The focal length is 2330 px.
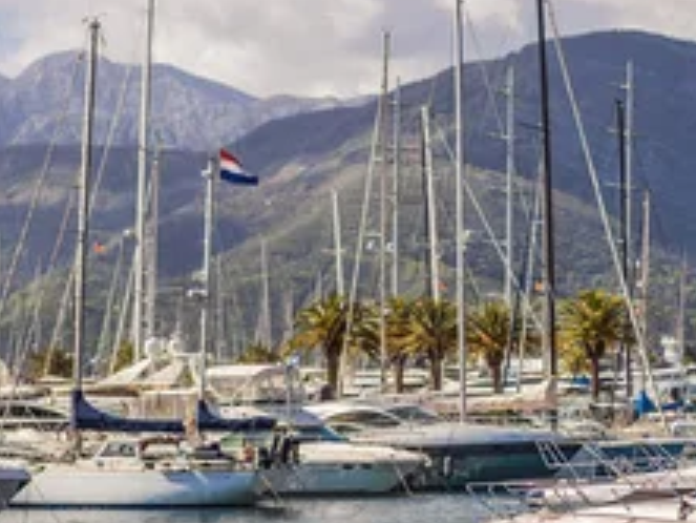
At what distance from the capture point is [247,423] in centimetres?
7663

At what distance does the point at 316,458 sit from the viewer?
71.9 m

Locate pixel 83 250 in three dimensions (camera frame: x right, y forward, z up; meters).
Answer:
(-8.93, 80.48, 0.36)

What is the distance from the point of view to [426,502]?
69.8 m

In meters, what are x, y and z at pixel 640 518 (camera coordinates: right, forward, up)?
(3.58, 28.34, -3.15)

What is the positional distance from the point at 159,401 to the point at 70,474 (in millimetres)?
11319

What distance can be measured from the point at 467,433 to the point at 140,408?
35.9 ft

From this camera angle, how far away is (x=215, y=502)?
6690 cm

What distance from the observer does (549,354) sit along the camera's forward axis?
74806 mm

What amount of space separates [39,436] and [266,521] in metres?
13.9

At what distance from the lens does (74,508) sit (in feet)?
221

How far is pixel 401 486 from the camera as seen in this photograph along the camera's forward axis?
240 feet

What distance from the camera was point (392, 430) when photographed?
256 feet

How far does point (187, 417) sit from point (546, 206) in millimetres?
13410

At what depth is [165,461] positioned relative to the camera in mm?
67515

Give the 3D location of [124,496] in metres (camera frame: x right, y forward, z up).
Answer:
(-6.29, 66.66, -6.64)

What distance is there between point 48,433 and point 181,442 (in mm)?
6880
